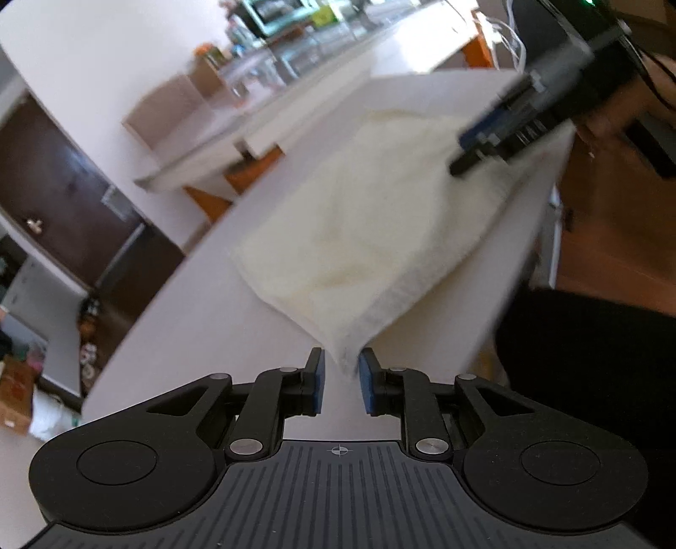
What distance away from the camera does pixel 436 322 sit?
19.7 cm

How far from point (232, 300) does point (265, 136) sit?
0.272 m

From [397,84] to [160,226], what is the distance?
1763 millimetres

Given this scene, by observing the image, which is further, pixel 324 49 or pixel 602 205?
pixel 602 205

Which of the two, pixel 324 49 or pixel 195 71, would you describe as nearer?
pixel 324 49

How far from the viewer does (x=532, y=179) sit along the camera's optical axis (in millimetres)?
222

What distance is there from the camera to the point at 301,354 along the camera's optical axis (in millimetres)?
232

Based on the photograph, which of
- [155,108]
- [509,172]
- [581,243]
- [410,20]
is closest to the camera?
[509,172]

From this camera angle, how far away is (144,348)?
1.143 feet

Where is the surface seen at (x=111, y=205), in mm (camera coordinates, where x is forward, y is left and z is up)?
(2126, 1927, 630)

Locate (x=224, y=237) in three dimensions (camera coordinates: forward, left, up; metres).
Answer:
(0.407, 0.154, 0.056)

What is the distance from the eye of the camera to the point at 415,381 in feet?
0.324

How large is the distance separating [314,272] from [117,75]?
6.197 ft

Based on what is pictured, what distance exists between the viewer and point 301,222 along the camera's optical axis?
1.086ft

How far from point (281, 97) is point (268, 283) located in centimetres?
31.1

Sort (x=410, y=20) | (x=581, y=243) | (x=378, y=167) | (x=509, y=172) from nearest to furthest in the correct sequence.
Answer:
(x=509, y=172) → (x=378, y=167) → (x=410, y=20) → (x=581, y=243)

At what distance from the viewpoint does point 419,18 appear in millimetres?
530

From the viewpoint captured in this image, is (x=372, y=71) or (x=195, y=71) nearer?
(x=372, y=71)

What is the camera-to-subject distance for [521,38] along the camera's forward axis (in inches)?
28.37

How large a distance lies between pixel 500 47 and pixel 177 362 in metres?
1.328

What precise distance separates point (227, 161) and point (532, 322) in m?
0.478

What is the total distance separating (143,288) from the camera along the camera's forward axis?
2044 millimetres

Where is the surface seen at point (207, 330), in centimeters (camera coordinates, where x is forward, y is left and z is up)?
(30.5, 13.5, -5.3)
